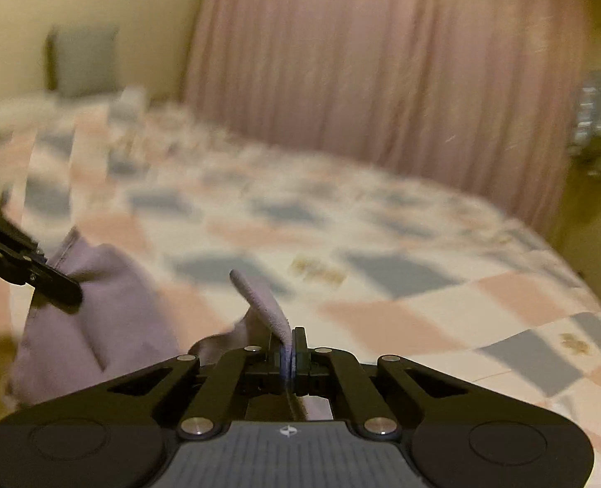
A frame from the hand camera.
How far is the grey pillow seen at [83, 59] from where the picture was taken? About 3.1 feet.
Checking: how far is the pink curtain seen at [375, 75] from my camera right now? About 5.3 feet.
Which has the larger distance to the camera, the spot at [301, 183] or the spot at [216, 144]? The spot at [216, 144].
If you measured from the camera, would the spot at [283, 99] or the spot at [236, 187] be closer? The spot at [236, 187].
